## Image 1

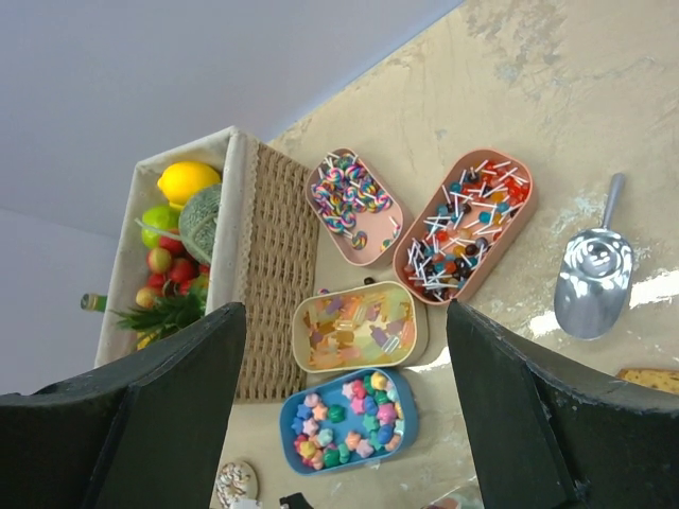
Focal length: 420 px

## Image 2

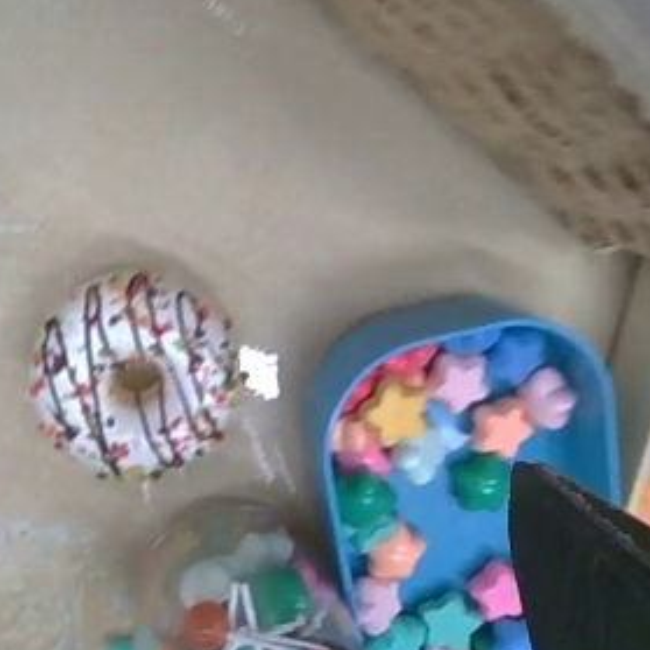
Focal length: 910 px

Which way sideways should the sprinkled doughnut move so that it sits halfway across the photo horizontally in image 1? right
